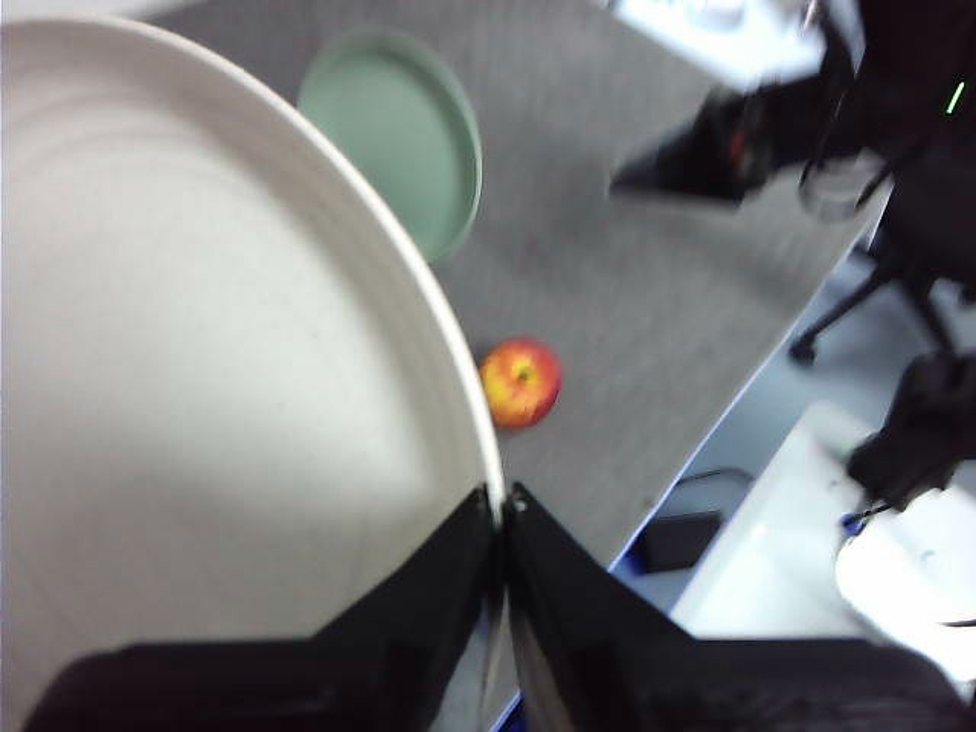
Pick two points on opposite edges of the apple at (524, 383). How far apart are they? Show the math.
Actual span ≈ 7.6 cm
Edges: (511, 338), (535, 422)
Span in pixels = √((535 - 511)² + (422 - 338)²) = 87 px
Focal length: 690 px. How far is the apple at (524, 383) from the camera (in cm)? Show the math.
Depth = focal length · actual span / span in pixels = 690 · 7.6 / 87 = 60.3 cm
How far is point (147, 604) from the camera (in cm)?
17.7
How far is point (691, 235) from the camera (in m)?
0.76
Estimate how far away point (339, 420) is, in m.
0.16
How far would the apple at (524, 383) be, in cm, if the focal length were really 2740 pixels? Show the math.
Depth = focal length · actual span / span in pixels = 2740 · 7.6 / 87 = 239.4 cm
